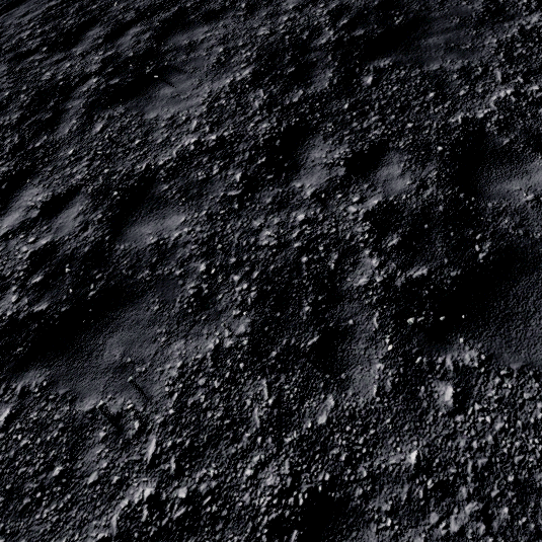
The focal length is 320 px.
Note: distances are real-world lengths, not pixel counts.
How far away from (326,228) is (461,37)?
3.68 meters

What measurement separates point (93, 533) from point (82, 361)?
4.84 ft

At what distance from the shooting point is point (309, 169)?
13.0ft

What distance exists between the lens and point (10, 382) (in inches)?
137

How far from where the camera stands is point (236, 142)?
14.5 feet

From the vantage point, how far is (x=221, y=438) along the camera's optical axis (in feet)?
9.35

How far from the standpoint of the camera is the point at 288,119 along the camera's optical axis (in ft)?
14.5

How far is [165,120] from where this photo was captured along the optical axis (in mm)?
4930

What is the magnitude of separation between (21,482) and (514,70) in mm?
7095

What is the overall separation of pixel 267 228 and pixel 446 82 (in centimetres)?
315

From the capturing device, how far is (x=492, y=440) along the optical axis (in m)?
2.45

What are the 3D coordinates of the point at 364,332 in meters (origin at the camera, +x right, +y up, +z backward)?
(0.87, -0.57, -2.99)

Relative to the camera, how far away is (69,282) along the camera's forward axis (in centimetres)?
392

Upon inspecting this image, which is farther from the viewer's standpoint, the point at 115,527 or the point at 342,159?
the point at 342,159

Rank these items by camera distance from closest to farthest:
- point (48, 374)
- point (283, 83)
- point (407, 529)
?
point (407, 529) → point (48, 374) → point (283, 83)

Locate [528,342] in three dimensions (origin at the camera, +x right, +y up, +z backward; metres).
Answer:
(2.19, -0.61, -2.68)

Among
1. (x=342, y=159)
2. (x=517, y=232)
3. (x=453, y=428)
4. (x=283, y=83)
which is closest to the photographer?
(x=453, y=428)

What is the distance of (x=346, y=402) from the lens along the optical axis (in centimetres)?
277

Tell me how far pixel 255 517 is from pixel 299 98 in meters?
4.83

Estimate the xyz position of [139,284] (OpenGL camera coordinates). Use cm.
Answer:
(-147, -14, -371)

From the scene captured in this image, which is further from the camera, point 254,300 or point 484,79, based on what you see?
point 484,79

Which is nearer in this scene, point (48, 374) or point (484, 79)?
point (48, 374)

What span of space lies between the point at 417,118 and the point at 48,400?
206 inches
